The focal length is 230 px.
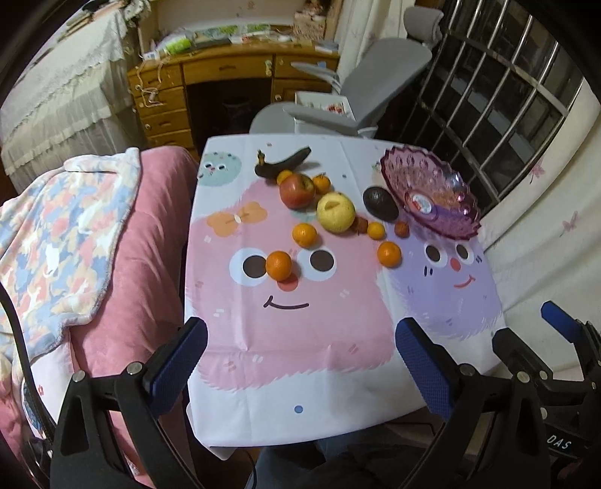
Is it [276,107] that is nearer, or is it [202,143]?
[276,107]

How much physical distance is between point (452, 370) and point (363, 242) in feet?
1.179

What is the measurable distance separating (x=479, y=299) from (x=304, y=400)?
1.374 feet

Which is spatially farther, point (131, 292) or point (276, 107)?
point (276, 107)

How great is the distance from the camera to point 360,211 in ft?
1.473

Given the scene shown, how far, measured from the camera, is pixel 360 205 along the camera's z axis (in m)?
0.456

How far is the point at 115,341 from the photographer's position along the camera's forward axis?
1.227ft

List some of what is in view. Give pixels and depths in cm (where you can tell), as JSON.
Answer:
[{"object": "grey office chair", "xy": [349, 98], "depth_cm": 82.4}, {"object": "wooden desk", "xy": [219, 67], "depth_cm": 84.4}, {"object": "barred window", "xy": [507, 94]}, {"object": "dark banana", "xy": [284, 162], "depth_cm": 44.2}, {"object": "dark avocado", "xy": [380, 203], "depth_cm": 41.1}, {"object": "empty pink glass bowl", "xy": [432, 192]}]

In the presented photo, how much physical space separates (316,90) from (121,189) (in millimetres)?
1094

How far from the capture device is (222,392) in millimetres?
276

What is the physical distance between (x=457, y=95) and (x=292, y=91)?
0.862 m

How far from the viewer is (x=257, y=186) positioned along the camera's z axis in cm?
44.6

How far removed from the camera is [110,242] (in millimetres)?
462

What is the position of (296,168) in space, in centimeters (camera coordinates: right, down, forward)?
(-0.6, -18.9, 48.3)

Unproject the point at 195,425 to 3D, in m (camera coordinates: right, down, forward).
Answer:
(-0.152, 0.249, 0.244)

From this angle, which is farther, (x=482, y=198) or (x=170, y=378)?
(x=482, y=198)

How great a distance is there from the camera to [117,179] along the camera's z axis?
0.547m

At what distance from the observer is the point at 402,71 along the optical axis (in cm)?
49.4
